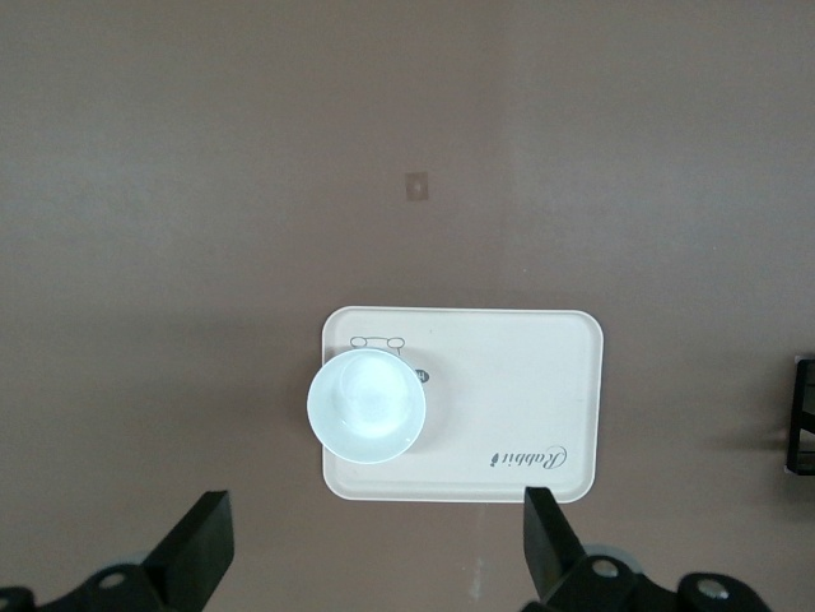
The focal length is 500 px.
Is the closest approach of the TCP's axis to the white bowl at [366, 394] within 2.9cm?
No
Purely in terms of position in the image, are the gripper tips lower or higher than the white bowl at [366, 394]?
In the image, the gripper tips appear lower than the white bowl at [366, 394].
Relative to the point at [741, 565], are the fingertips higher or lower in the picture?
In the picture, the fingertips appear higher than the point at [741, 565].
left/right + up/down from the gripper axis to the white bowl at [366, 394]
To line the gripper up with the white bowl at [366, 394] in its own frame, it should move 3.9cm to the left and 6.0cm down.
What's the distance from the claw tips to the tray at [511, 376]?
Measured from the fingertips, the tray is 40.2cm away.
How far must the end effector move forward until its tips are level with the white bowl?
The fingertips would come level with the white bowl after a forward move of 36.7cm.
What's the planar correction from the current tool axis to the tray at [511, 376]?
In the gripper frame, pointing the fingers straight at the tray at [511, 376] calls for a shift of 12.0cm to the right and 4.4cm down.
